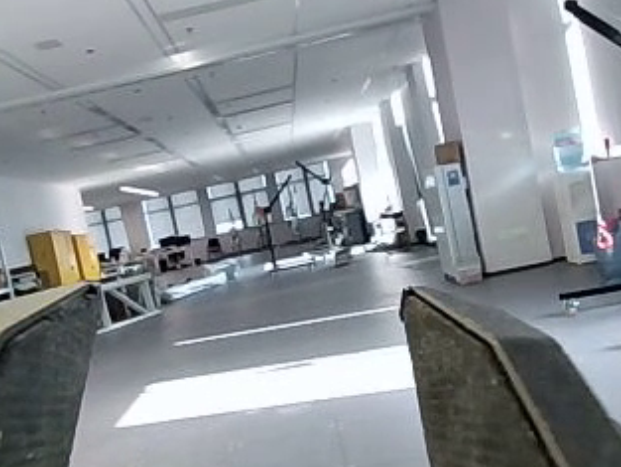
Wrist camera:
(1) Give me the range from the camera to the surface at (x=491, y=374).
Solution: The surface at (x=491, y=374) sits about 7.0 centimetres away.
(2) Give me the range from the camera to the surface at (x=572, y=418).
Solution: The surface at (x=572, y=418) sits about 6.2 centimetres away.
(3) Give me the range from the camera to the surface at (x=469, y=374).
Solution: The surface at (x=469, y=374) sits about 7.6 centimetres away.
(4) Give me the range from the camera to the surface at (x=451, y=368).
Solution: The surface at (x=451, y=368) sits about 8.2 centimetres away.
(5) Give me the range from the camera to the surface at (x=38, y=364).
Solution: The surface at (x=38, y=364) sits about 7.5 centimetres away.
